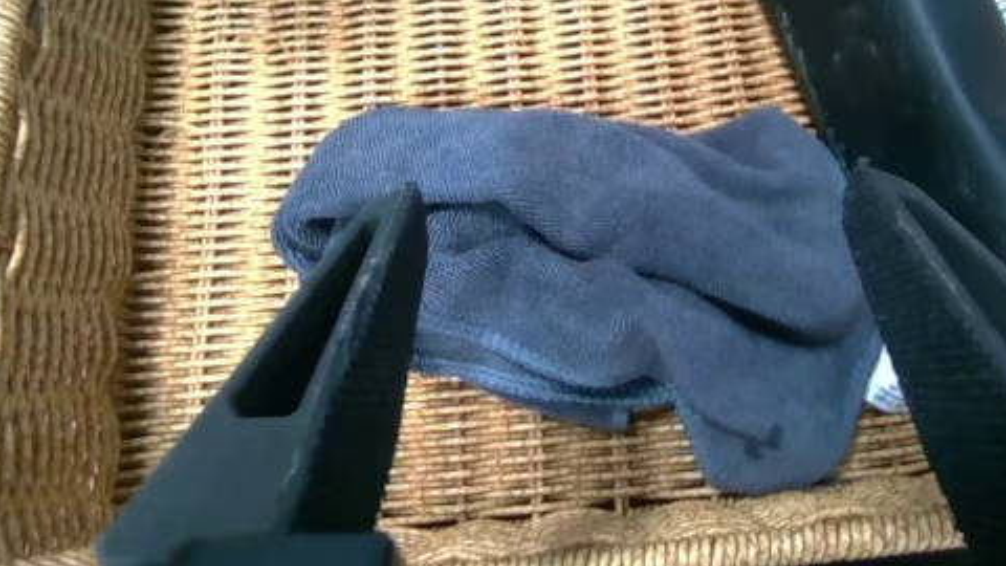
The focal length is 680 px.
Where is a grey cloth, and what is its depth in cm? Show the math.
Pixel: (594, 273)
Opposite edges: (533, 405), (643, 126)
Apparent size = sqrt((643 - 533)^2 + (405 - 126)^2) = 300 px
Physical size ≈ 10.2 cm
Distance from the camera = focal length * physical size / apparent size = 680 * 10.2 / 300 = 23.1 cm
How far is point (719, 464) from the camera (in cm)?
21.5
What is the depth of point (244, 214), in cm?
24.9
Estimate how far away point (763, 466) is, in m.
0.215
